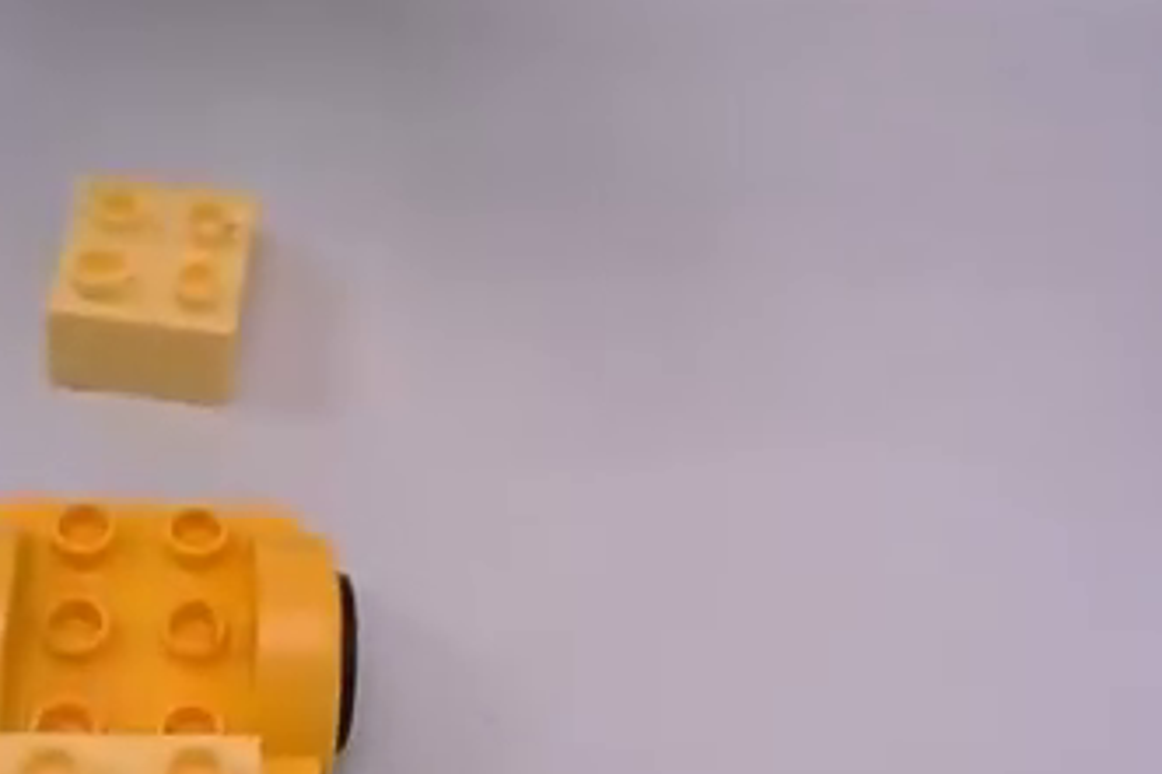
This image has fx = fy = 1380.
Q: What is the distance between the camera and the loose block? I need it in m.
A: 0.236
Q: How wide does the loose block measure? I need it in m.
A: 0.031
